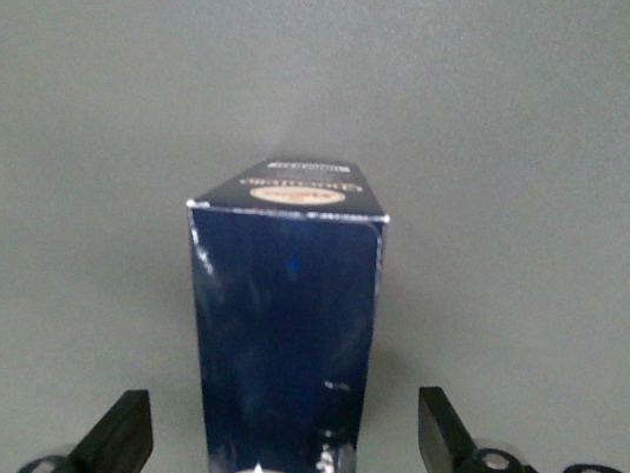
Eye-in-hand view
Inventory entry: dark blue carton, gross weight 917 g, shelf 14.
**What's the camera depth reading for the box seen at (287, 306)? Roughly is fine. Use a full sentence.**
Relative to the camera, the box seen at (287, 306) sits at a depth of 107 millimetres.

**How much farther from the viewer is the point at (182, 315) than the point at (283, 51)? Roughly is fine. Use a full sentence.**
Compared with the point at (283, 51), the point at (182, 315) is farther from the lens by 36 millimetres.

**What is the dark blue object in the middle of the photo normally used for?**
packaging a product

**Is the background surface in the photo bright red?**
No, the background surface is grey.

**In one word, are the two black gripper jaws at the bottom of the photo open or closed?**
Open

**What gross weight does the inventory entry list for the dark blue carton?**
917 g

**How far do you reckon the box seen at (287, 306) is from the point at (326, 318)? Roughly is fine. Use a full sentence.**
The vector from the box seen at (287, 306) to the point at (326, 318) has a length of 10 millimetres.

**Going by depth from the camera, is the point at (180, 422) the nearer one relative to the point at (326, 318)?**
Nope.

